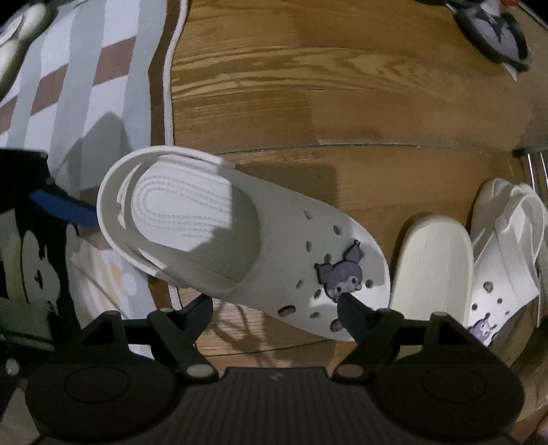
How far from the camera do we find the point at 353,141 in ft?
0.833

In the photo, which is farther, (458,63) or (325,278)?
(458,63)

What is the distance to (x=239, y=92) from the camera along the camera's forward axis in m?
0.243

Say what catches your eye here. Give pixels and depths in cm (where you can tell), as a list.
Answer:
- matching white clog [503, 267]
- dark slipper [493, 34]
- rug [69, 102]
- wood floor [342, 85]: 25.1 cm

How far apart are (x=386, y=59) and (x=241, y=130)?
0.216m

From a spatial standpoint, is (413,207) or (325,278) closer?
(325,278)

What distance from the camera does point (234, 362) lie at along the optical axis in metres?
0.250

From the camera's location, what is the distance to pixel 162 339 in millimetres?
68

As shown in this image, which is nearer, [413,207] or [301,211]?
[301,211]

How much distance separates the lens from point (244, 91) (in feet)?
0.799

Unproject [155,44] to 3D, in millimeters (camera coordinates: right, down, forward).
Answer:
(-150, -234, 226)

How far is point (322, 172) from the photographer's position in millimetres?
252

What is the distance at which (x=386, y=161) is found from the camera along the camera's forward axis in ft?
0.843

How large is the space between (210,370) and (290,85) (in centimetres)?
27.5

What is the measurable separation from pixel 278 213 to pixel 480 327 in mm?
250

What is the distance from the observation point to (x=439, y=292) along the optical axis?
0.218m

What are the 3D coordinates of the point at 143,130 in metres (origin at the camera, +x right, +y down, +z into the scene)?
(-0.142, -0.109, 0.232)

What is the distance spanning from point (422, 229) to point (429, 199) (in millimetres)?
62
